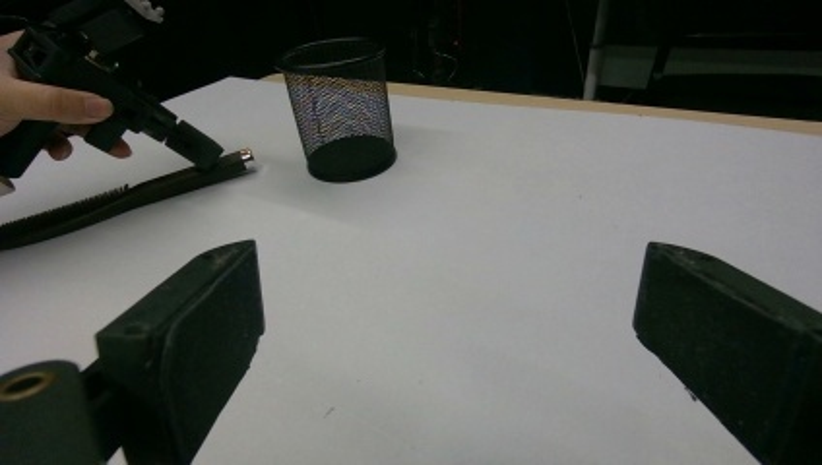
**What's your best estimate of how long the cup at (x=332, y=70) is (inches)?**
About 4.9in, I think.

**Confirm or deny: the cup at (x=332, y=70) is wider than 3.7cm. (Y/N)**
Y.

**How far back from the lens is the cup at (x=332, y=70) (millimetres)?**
Around 304mm.

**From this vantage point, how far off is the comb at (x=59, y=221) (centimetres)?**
Close to 33.6cm.

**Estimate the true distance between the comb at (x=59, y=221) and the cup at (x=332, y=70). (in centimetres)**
Just about 25.3cm.

